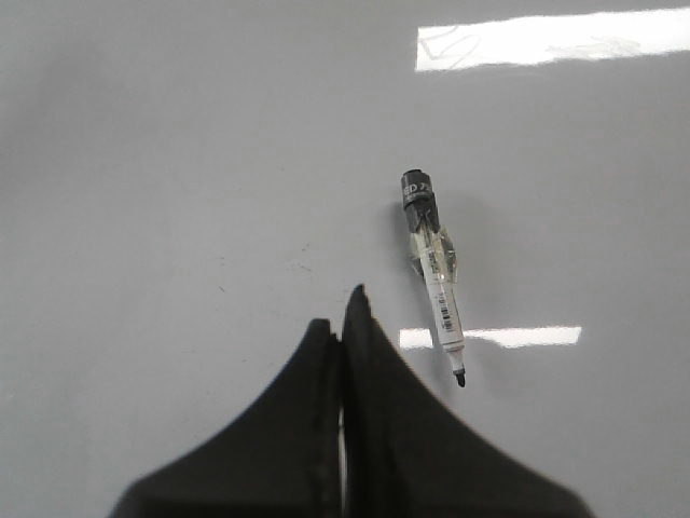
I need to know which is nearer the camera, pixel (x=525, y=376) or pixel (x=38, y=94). pixel (x=525, y=376)
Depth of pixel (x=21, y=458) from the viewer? 332 mm or so.
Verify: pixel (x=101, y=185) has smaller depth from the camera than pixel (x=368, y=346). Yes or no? no
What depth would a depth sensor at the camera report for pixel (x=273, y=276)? Approximately 356 mm.
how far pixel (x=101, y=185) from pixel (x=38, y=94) About 90 mm apart.
